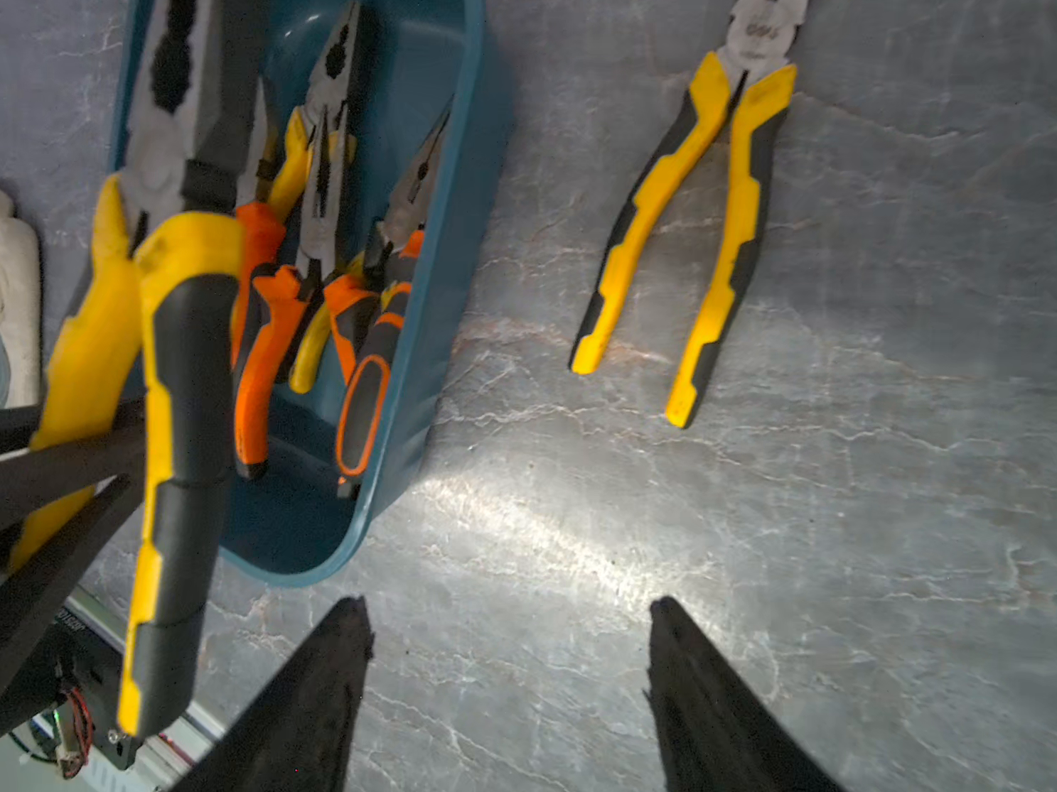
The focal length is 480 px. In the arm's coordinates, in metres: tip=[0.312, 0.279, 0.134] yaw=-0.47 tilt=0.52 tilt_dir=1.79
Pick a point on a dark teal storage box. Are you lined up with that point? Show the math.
Dark teal storage box: at (291, 536)
Spot straight below the gripper: (600, 463)
Offset right in the image: about -0.131 m
Offset up in the image: about -0.034 m
Image right, in the arm's axes = (cos(yaw), sin(yaw)) = (cos(-0.47), sin(-0.47)) = (0.892, -0.453)
Image up, in the arm's axes = (-sin(yaw), cos(yaw)) = (0.453, 0.892)
Move = offset right * image right + offset up * image up = -0.131 * (0.892, -0.453) + (-0.034) * (0.453, 0.892) = (-0.132, 0.029) m
New position = tip + move = (0.312, 0.279) + (-0.132, 0.029) = (0.180, 0.308) m
Distance to move = sqrt((-0.132)^2 + 0.029^2) = 0.135 m
Lined up (within 0.02 m)? 0.135 >= 0.02, so no
